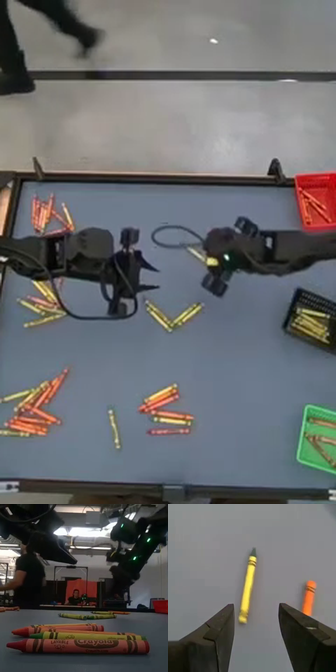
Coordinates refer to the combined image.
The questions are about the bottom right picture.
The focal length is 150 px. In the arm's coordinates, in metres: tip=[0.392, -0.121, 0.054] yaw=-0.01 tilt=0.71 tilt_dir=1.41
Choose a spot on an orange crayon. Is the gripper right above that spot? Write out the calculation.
Orange crayon: pixel (307, 598)
Where the gripper would land: (245, 622)
Gap right in the picture ≈ 0.075 m
Gap up in the picture ≈ 0.029 m
Picture right, in the arm's axes = (cos(yaw), sin(yaw)) = (cos(-0.01), sin(-0.01)) = (1.000, -0.010)
Picture up, in the arm's axes = (-sin(yaw), cos(yaw)) = (0.010, 1.000)
Move = gap right · picture right + gap up · picture up = 0.075 · (1.000, -0.010) + 0.029 · (0.010, 1.000) = (0.075, 0.028) m
Target = tip + move = (0.392, -0.121) + (0.075, 0.028) = (0.467, -0.093) m
Length of the move = √(0.075² + 0.028²) = 0.080 m
Lined up (within 0.02 m)? 0.080 ≥ 0.02, so no
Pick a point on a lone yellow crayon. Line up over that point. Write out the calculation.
Lone yellow crayon: pixel (248, 585)
Where the gripper would land: (245, 622)
Gap right in the picture ≈ 0.003 m
Gap up in the picture ≈ 0.040 m
Picture right, in the arm's axes = (cos(yaw), sin(yaw)) = (cos(-0.01), sin(-0.01)) = (1.000, -0.010)
Picture up, in the arm's axes = (-sin(yaw), cos(yaw)) = (0.010, 1.000)
Move = gap right · picture right + gap up · picture up = 0.003 · (1.000, -0.010) + 0.040 · (0.010, 1.000) = (0.003, 0.040) m
Target = tip + move = (0.392, -0.121) + (0.003, 0.040) = (0.395, -0.081) m
Length of the move = √(0.003² + 0.040²) = 0.040 m
Lined up before the move (within 0.02 m)? 0.040 ≥ 0.02, so no
